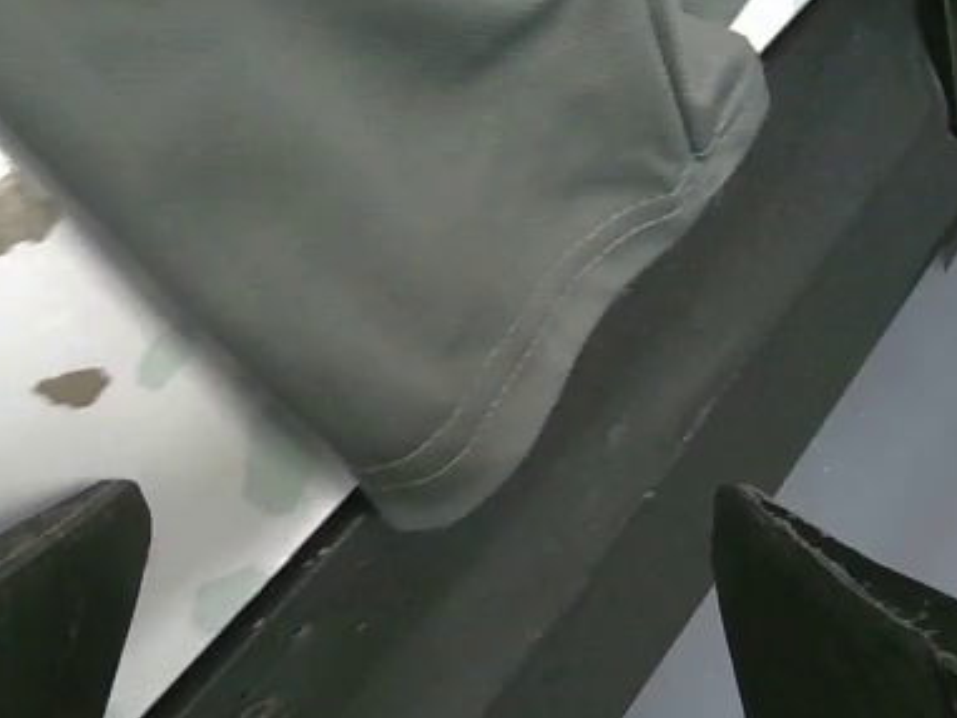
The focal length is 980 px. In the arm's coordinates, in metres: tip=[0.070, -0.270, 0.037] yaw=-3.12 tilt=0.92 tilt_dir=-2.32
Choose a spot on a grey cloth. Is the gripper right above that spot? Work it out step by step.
Grey cloth: pixel (320, 8)
Where the gripper would land: (330, 463)
Offset right in the picture ≈ 0.001 m
Offset up in the picture ≈ 0.073 m
Picture right, in the arm's axes = (cos(yaw), sin(yaw)) = (cos(-3.12), sin(-3.12)) = (-1.000, -0.022)
Picture up, in the arm's axes = (-sin(yaw), cos(yaw)) = (0.022, -1.000)
Move = offset right × picture right + offset up × picture up = 0.001 × (-1.000, -0.022) + 0.073 × (0.022, -1.000) = (0.001, -0.073) m
New position = tip + move = (0.070, -0.270) + (0.001, -0.073) = (0.071, -0.343) m
Length of the move = √(0.001² + (-0.073)²) = 0.073 m
Lined up (within 0.02 m)? 0.073 ≥ 0.02, so no
